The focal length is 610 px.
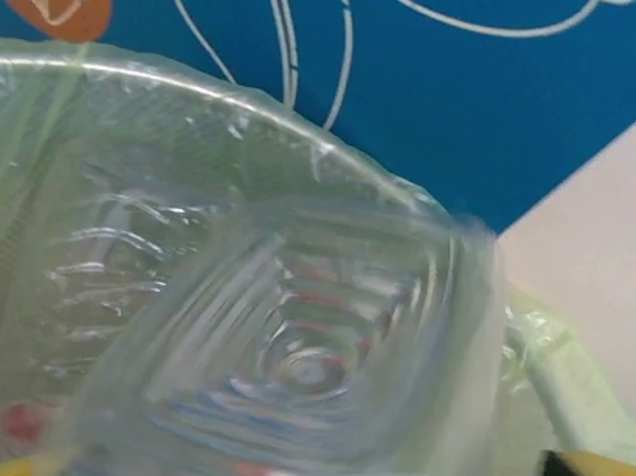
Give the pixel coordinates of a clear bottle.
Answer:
[307,355]

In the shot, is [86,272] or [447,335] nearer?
[447,335]

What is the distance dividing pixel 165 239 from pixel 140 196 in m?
0.016

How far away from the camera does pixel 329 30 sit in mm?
189

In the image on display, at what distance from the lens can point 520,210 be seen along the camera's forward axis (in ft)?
0.646

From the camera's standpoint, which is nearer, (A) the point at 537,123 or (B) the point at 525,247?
(A) the point at 537,123

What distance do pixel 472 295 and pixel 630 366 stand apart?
7.4cm

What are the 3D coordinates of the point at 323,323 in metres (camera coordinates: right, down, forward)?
(0.002, 0.025, 0.176)

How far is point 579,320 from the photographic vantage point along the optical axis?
212 millimetres

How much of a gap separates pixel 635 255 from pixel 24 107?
18.8 centimetres

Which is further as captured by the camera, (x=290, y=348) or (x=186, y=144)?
(x=186, y=144)

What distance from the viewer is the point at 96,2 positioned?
0.730 feet

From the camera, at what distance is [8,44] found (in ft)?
0.553

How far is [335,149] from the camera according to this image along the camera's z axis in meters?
0.202

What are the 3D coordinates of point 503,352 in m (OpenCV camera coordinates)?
(0.059, 0.037, 0.193)

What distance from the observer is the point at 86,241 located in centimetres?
19.8

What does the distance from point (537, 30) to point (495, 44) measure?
12 millimetres

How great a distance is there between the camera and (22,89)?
0.171 metres
